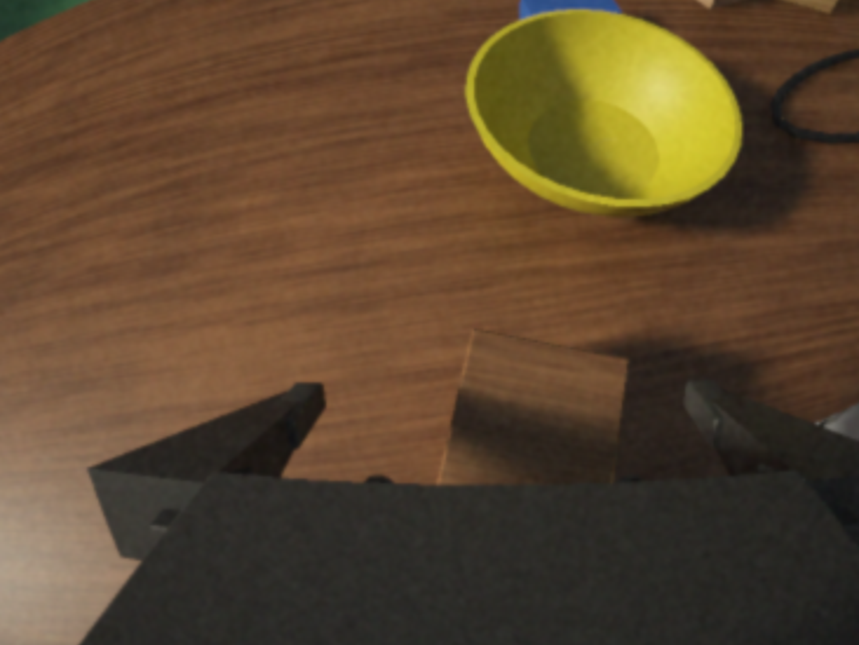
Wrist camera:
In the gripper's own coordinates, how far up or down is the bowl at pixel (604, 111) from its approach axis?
About 8.1cm up.
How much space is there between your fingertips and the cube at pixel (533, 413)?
2.1cm from the fingertips.
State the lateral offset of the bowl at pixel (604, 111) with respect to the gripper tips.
4.7cm to the right, approximately.
